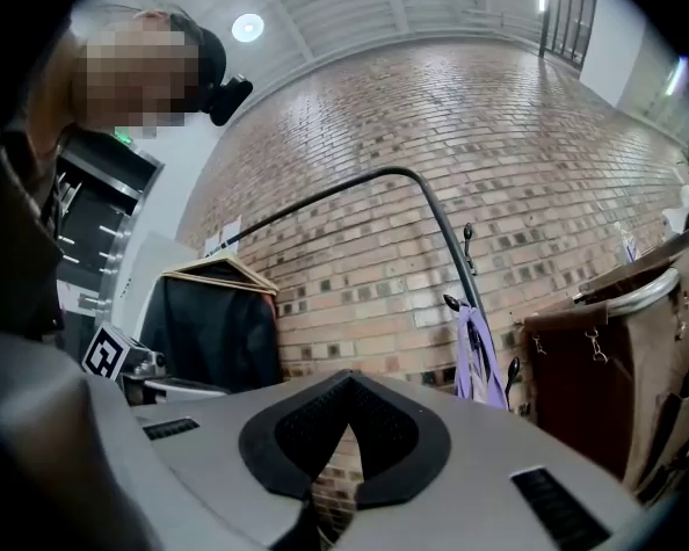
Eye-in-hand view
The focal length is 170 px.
[request] Point to the curved rack bar.
[reply] [364, 179]
